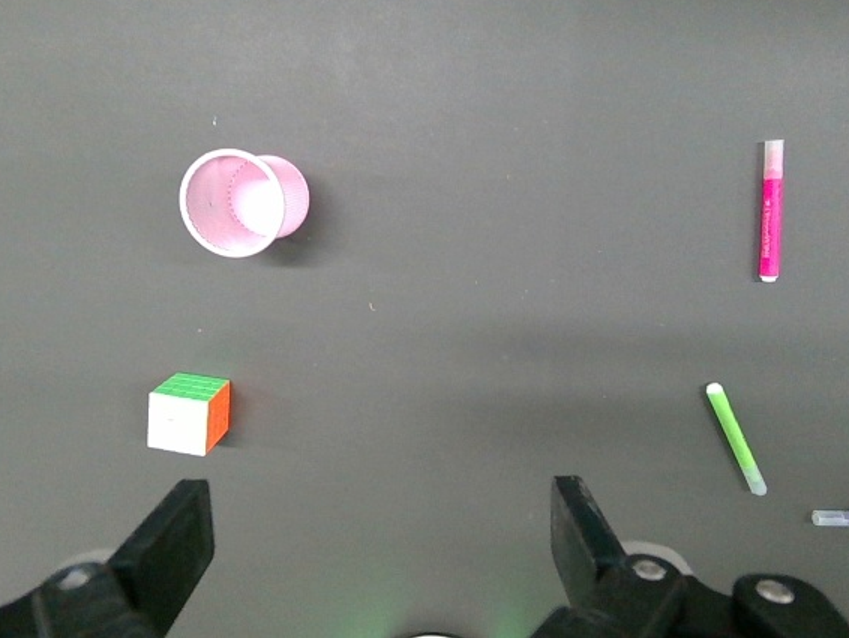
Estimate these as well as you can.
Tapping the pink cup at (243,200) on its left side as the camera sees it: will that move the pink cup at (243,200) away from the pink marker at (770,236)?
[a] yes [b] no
b
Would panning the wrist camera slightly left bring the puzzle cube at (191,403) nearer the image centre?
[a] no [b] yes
b
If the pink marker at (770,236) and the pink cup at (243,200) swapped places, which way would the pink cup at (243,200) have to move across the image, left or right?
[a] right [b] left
a
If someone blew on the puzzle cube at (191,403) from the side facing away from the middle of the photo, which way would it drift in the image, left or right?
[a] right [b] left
a
